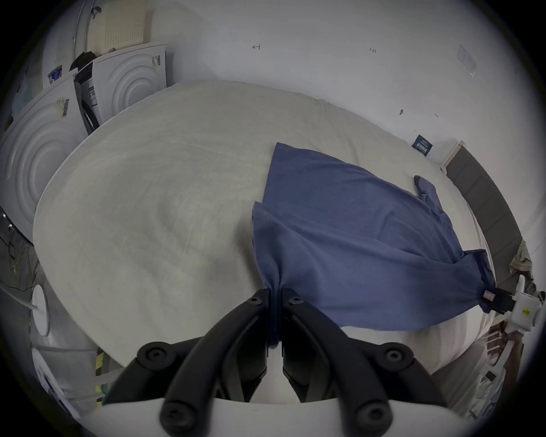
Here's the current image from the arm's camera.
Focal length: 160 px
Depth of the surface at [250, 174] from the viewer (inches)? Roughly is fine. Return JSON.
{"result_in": 10}

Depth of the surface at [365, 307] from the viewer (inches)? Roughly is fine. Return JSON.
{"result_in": 7}

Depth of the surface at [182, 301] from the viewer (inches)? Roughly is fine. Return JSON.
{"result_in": 6}

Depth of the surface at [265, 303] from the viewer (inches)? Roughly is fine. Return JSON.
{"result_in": 3}

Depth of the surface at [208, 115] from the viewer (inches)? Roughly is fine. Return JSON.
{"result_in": 15}

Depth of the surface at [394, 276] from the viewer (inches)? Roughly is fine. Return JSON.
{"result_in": 8}

